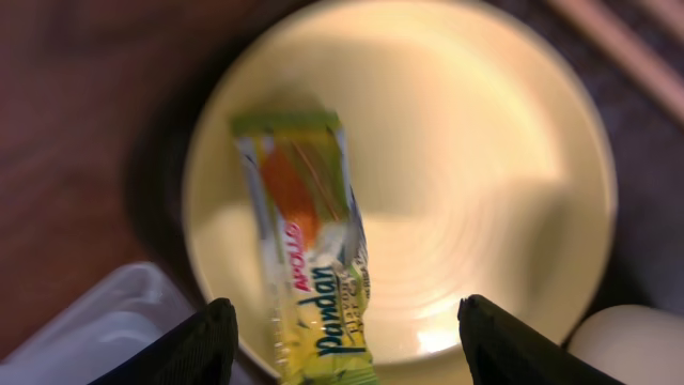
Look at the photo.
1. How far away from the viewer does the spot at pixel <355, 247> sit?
I'd say 165 mm.
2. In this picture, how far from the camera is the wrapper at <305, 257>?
163 mm, roughly.
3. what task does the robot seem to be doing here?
Picking up or placing a packaged snack
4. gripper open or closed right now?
Open
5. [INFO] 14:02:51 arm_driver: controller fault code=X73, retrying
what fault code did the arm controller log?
X73
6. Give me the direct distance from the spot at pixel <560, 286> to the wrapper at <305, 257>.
Estimated: 118 mm.
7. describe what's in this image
A blurry wrist-camera view shows two dark gripper fingers over a round cream plate holding a yellow and green packet labeled Apollo Pandan, with a clear or whitish container at the lower left and a rounded white object at the lower right.
